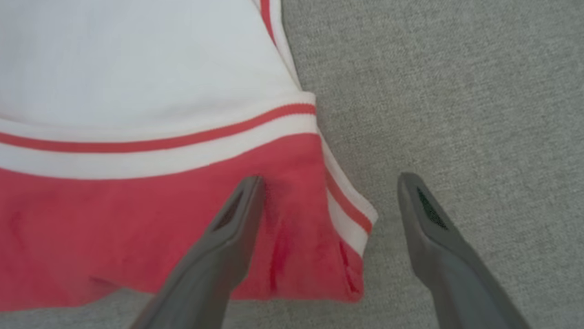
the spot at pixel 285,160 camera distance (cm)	12
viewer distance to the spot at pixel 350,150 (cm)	12
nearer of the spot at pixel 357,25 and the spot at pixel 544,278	spot at pixel 544,278
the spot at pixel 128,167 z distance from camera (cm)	14
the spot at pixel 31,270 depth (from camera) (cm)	14
